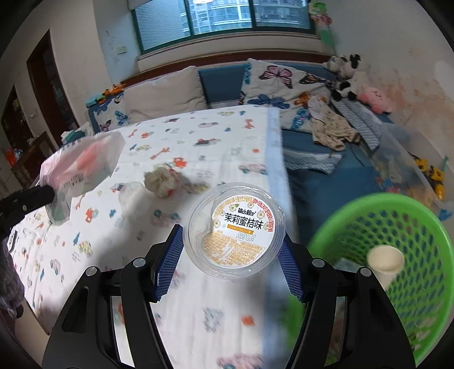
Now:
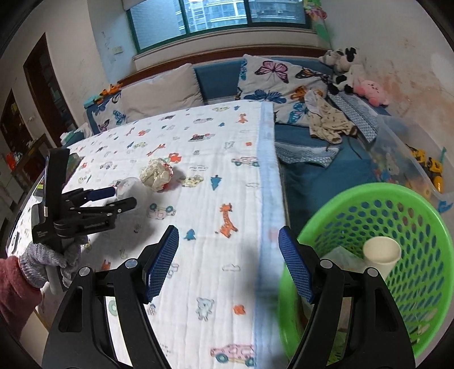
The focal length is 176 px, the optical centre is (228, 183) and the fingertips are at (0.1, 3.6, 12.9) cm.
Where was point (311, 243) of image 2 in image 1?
[320, 254]
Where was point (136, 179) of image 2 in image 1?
[140, 184]
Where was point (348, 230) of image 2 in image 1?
[353, 239]
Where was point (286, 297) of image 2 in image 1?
[294, 307]
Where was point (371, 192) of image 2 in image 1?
[378, 203]
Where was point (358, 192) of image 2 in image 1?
[365, 203]
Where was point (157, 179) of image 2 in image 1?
[162, 184]
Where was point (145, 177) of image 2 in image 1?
[150, 182]
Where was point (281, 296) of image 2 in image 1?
[290, 306]
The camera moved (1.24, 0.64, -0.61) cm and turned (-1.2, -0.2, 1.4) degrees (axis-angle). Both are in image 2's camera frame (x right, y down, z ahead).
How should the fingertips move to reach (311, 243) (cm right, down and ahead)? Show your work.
Same point in image 1: (320, 254)
Lens distortion: too large to triangulate
Estimated depth: about 17.1 cm
Right of the camera: about 9.3 cm
Down from the camera: about 6.7 cm
Offset = (right, down, depth) - fingertips = (9.3, 6.7, 17.1) - (0.1, 3.6, 12.9) = (9.2, 3.1, 4.2) cm
Is that point where the fingertips would close? no
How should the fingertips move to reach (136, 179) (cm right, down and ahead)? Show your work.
Same point in image 1: (140, 184)
Lens distortion: too large to triangulate
Estimated depth: about 26.8 cm
Right of the camera: about -15.5 cm
Down from the camera: about -0.6 cm
Offset = (right, down, depth) - fingertips = (-15.5, -0.6, 26.8) - (0.1, 3.6, 12.9) = (-15.6, -4.2, 13.9) cm
Is that point where the fingertips would close? no
